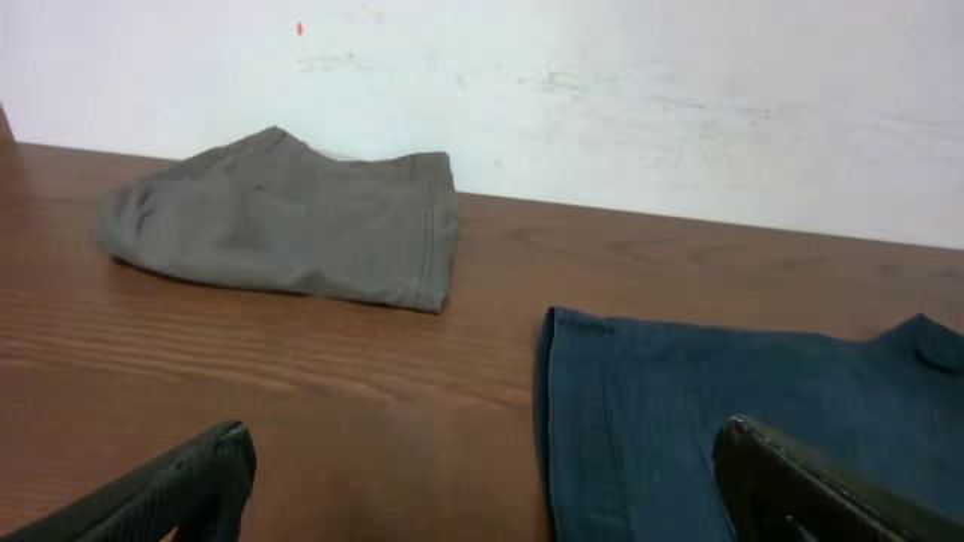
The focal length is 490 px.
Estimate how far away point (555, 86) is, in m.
0.54
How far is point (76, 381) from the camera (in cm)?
29.3
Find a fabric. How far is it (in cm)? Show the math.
Position in the image: (262, 217)
Edge pixels: (115, 191), (457, 232)
Span in pixels = √((457 - 115)² + (232 - 191)²) = 344 px
Physical span ≈ 28.6 cm
Depth = focal length × physical span / span in pixels = 490 × 28.6 / 344 = 40.7 cm
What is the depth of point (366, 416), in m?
0.30
